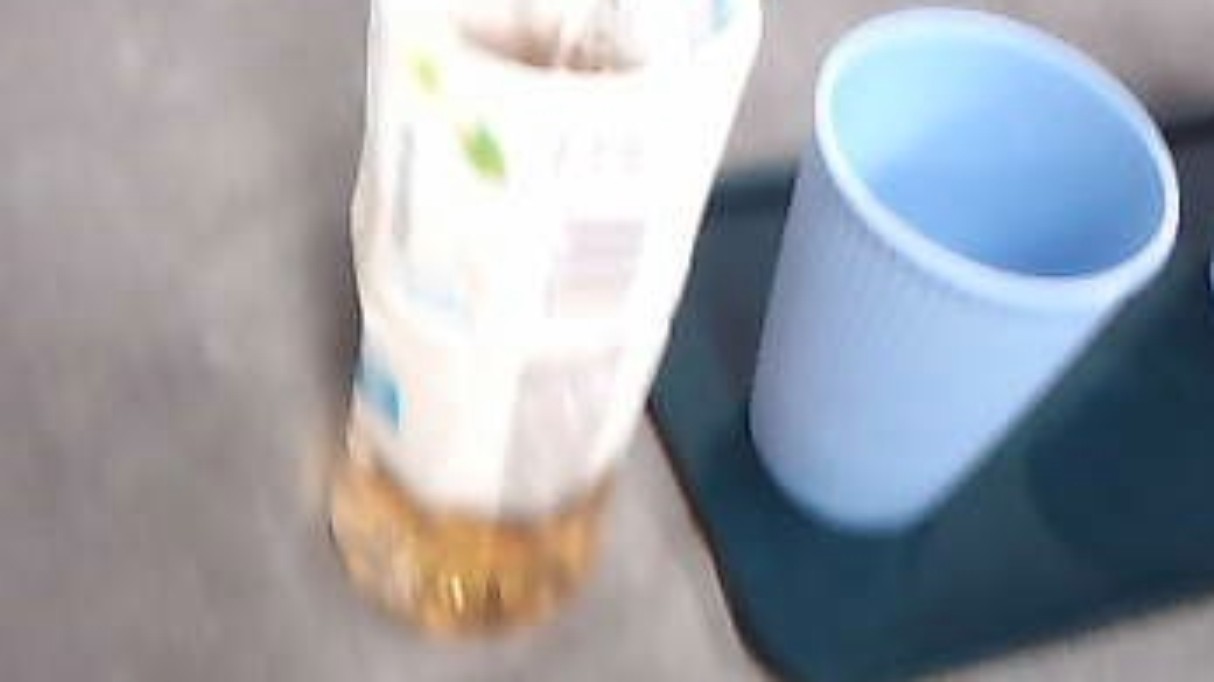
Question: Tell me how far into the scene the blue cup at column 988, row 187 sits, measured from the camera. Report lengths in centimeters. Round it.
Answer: 39 centimeters

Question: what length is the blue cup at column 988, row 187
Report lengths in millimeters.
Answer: 123 millimeters

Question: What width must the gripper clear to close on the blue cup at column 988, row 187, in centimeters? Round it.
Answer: 7 centimeters

